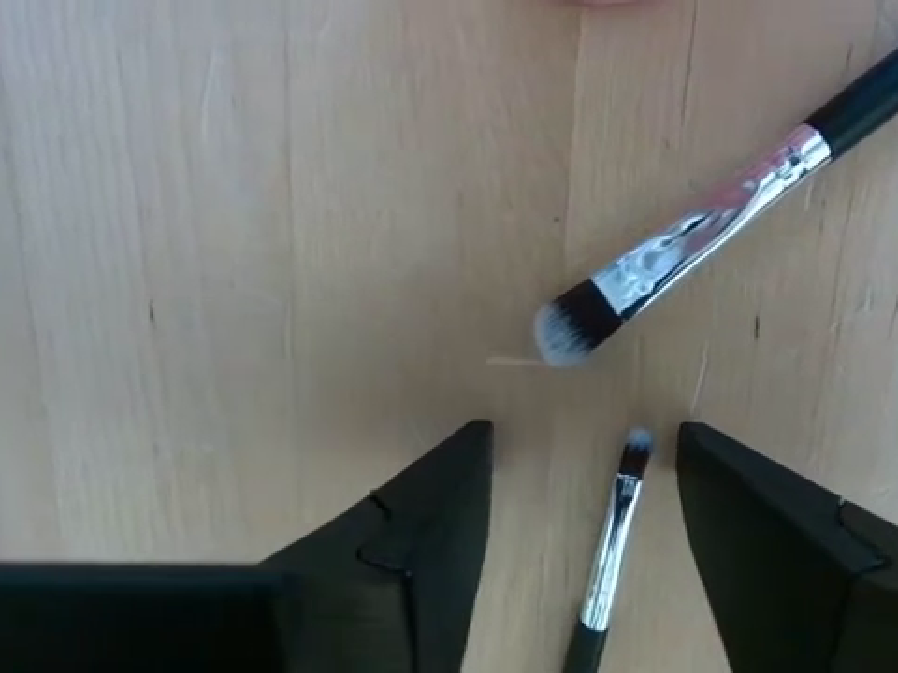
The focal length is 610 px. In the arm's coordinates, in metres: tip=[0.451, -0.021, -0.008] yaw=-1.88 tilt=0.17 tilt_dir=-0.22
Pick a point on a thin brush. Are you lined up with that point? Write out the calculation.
Thin brush: at (579, 320)
Going straight down, the gripper lands at: (583, 448)
Gap right in the image: about -0.003 m
Gap up in the image: about 0.024 m
Image right, in the arm's axes = (cos(yaw), sin(yaw)) = (cos(-1.88), sin(-1.88)) = (-0.304, -0.953)
Image up, in the arm's axes = (-sin(yaw), cos(yaw)) = (0.953, -0.304)
Move = gap right * image right + gap up * image up = -0.003 * (-0.304, -0.953) + 0.024 * (0.953, -0.304) = (0.024, -0.004) m
Target = tip + move = (0.451, -0.021) + (0.024, -0.004) = (0.475, -0.025) m
Distance to move = sqrt(0.024^2 + (-0.004)^2) = 0.024 m
Lined up (within 0.02 m)? 0.024 >= 0.02, so no
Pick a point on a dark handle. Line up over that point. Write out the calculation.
Dark handle: at (865, 118)
Going straight down, the gripper lands at: (583, 448)
Gap right in the image: about 0.039 m
Gap up in the image: about 0.055 m
Image right, in the arm's axes = (cos(yaw), sin(yaw)) = (cos(-1.88), sin(-1.88)) = (-0.304, -0.953)
Image up, in the arm's axes = (-sin(yaw), cos(yaw)) = (0.953, -0.304)
Move = gap right * image right + gap up * image up = 0.039 * (-0.304, -0.953) + 0.055 * (0.953, -0.304) = (0.041, -0.054) m
Target = tip + move = (0.451, -0.021) + (0.041, -0.054) = (0.492, -0.075) m
Distance to move = sqrt(0.041^2 + (-0.054)^2) = 0.068 m
Already lined up (within 0.02 m)? 0.068 >= 0.02, so no
